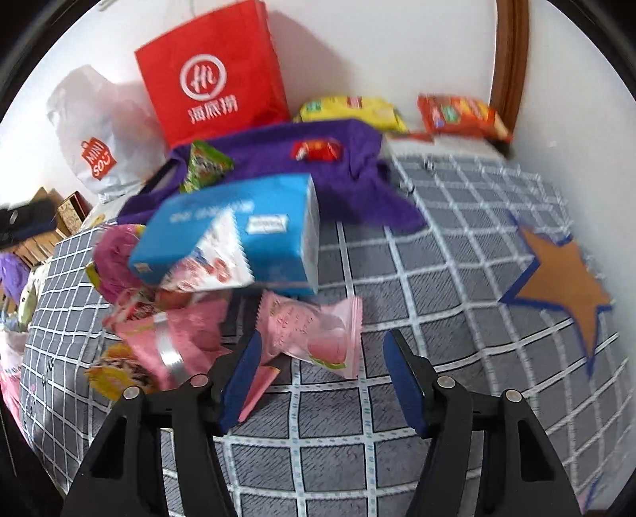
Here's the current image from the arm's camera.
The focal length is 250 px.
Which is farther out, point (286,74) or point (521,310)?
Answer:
Point (286,74).
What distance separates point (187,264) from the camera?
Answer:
Approx. 5.3 in.
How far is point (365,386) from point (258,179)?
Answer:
Approx. 6.9 in.
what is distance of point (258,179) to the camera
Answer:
Approx. 7.4 in.
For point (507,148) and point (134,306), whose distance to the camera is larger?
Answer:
Point (507,148).
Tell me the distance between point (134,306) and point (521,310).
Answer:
Approx. 12.7 in.
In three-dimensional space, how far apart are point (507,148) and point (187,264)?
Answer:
Approx. 25.6 in.
